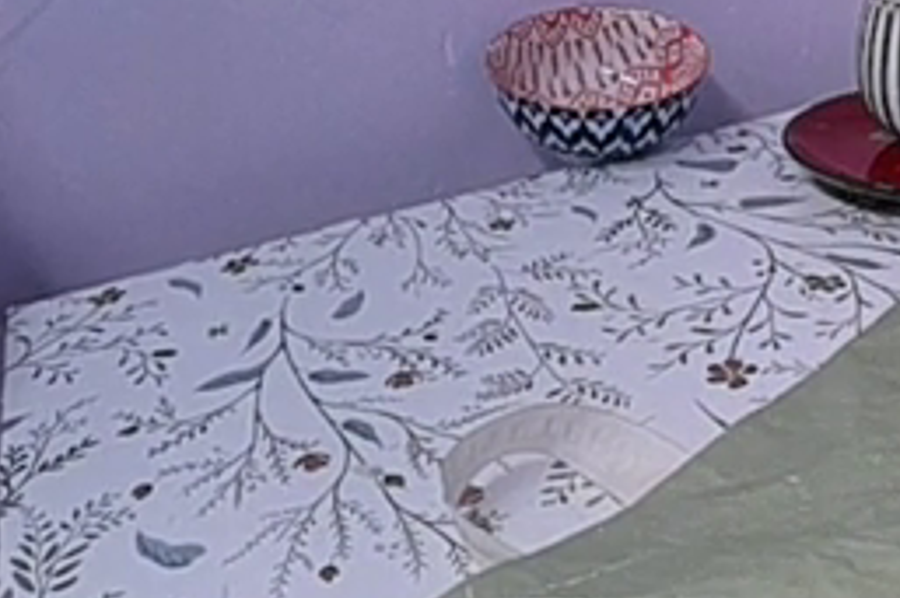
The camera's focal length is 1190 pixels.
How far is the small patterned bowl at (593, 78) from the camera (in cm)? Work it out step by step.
Physical size ≈ 10.3 cm
Edge pixels: (495, 85), (698, 85)
Size in pixels = 698 − 495 = 203 px
Depth = focal length × physical size / size in pixels = 1190 × 10.3 / 203 = 60.4 cm
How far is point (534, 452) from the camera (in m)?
0.364
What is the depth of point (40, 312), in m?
0.539
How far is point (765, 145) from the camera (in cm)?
59.1
